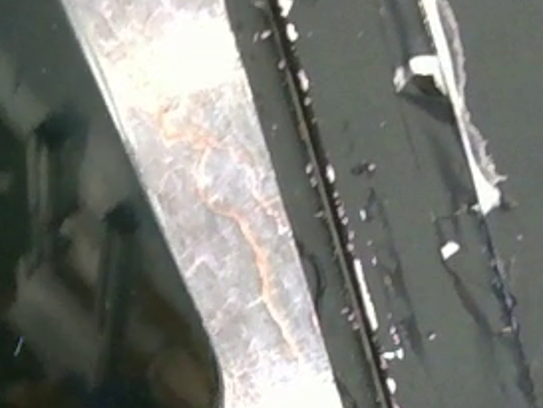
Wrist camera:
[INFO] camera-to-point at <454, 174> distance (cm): 39.3
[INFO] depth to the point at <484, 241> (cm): 39.4
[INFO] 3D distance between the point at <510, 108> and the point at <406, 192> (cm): 5.8
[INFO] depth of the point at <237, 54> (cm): 38.3
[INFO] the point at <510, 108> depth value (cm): 39.8
